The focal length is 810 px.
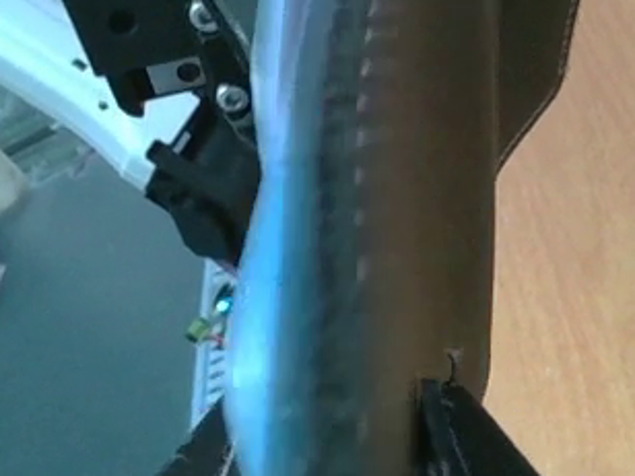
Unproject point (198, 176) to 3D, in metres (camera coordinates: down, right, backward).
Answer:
(-0.035, -0.065, -0.450)

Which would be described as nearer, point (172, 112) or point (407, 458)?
point (407, 458)

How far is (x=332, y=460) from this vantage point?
0.073 m

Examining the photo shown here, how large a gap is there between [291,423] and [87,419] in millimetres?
562

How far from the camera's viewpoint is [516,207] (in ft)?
1.662

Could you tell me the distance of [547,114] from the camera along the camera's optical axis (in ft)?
1.759

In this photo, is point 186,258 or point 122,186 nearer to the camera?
point 186,258

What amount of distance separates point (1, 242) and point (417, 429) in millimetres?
807

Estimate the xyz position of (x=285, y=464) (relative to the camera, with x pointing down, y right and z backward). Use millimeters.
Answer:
(19, -3, -71)

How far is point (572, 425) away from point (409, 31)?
0.360m

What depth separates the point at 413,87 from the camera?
0.288 ft

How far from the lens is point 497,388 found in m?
0.443

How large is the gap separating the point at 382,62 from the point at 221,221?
1.238ft

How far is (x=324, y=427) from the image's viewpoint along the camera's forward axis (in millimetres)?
73

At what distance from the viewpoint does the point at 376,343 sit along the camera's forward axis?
0.078 meters

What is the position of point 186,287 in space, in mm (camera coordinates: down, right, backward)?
(36, -99, -626)

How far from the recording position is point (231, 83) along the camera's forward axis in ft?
0.574

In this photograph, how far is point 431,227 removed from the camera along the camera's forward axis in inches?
3.47

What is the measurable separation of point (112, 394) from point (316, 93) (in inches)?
21.70

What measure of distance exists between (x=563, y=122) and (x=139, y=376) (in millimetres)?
344

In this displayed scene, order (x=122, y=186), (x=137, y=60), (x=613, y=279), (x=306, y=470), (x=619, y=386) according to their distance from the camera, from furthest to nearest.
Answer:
(x=122, y=186) → (x=613, y=279) → (x=619, y=386) → (x=137, y=60) → (x=306, y=470)

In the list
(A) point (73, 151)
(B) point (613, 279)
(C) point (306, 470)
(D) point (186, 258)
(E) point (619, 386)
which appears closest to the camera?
(C) point (306, 470)

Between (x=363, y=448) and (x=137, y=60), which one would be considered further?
(x=137, y=60)
